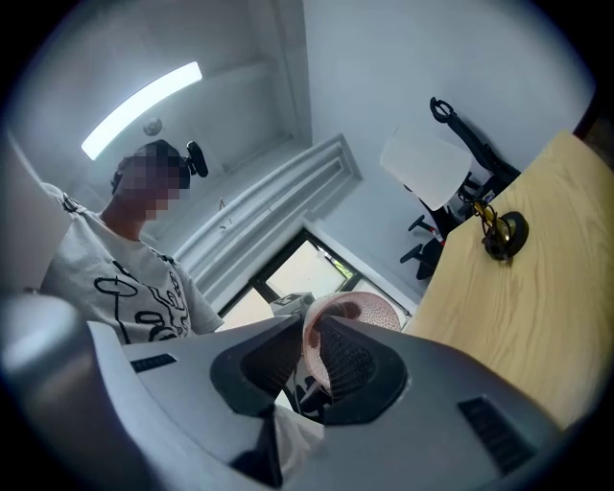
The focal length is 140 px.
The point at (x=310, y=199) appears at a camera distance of 70 inches.
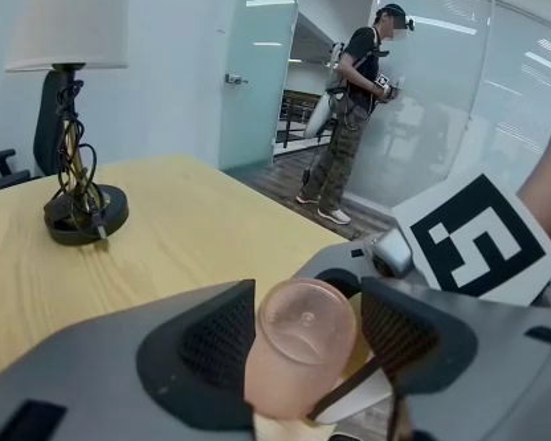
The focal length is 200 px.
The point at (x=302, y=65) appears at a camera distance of 133 inches.
